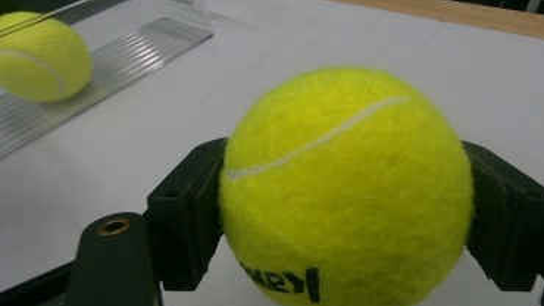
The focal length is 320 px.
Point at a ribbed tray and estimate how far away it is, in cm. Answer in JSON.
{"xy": [141, 52], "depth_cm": 27.6}
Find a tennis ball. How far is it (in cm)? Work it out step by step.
Pixel: (46, 66)
Opposite edges: (46, 19), (46, 100)
Apparent size = 100 - 19 = 81 px
True size: about 5.6 cm
Depth = focal length * true size / apparent size = 320 * 5.6 / 81 = 22.1 cm
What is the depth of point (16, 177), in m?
0.209
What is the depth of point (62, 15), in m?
0.220
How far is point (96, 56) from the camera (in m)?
0.248
